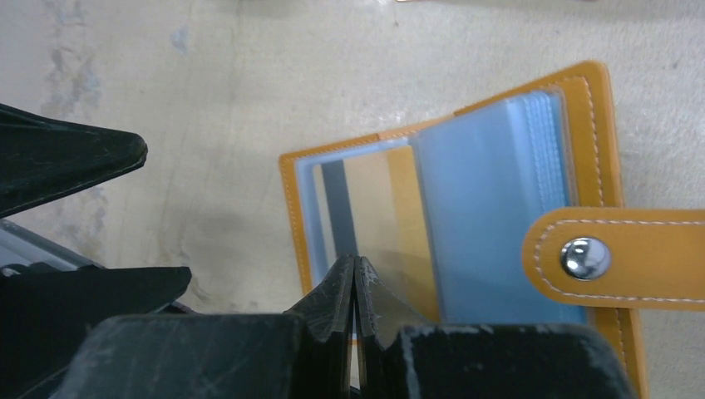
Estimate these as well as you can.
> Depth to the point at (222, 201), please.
22.5 cm
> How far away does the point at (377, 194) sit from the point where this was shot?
16.5 cm
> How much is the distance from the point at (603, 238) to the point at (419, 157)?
8.3 cm
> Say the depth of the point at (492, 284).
12.4 cm
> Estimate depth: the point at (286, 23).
18.9 cm
